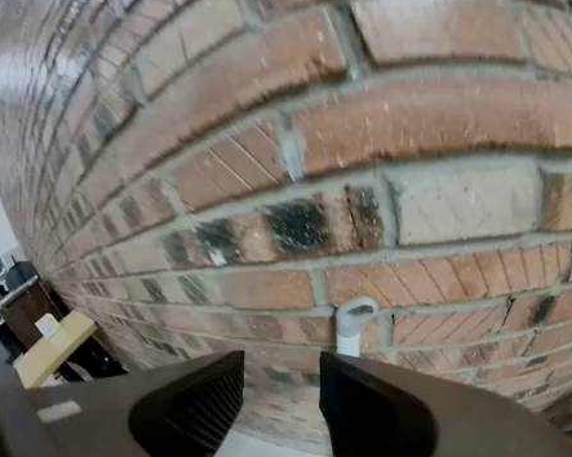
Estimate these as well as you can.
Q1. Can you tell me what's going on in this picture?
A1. A wide-angle view past two black gripper fingers shows a curved-looking brick wall with a small white and grey object in front of it, and some furniture-like items at the far left.

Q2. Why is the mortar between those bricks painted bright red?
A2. The mortar isn't bright red; it's a pale grey.

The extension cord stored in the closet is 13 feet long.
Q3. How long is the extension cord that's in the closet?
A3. The extension cord is 13 feet long.

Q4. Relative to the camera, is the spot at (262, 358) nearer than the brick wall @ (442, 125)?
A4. no

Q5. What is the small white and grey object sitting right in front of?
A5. The brick wall

